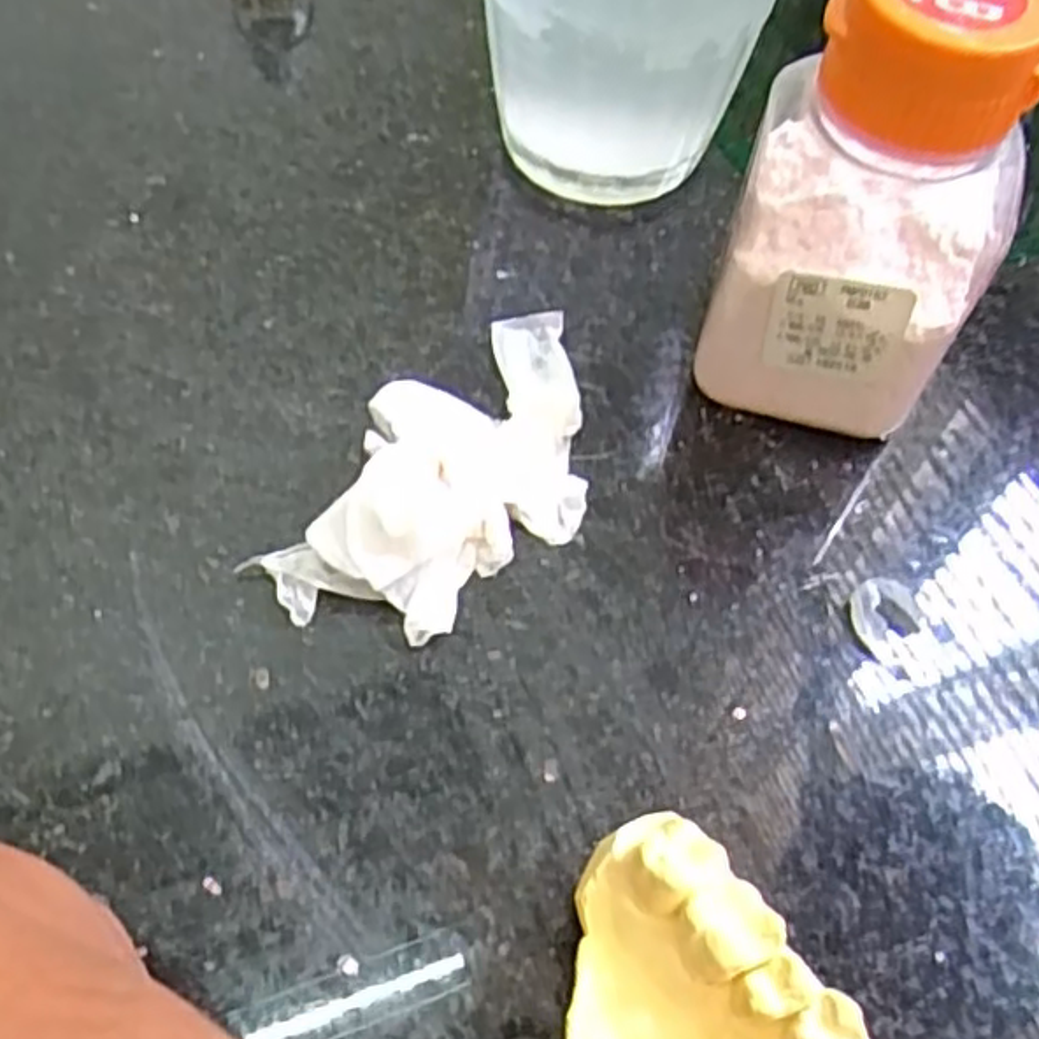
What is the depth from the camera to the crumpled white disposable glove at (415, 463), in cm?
17.5
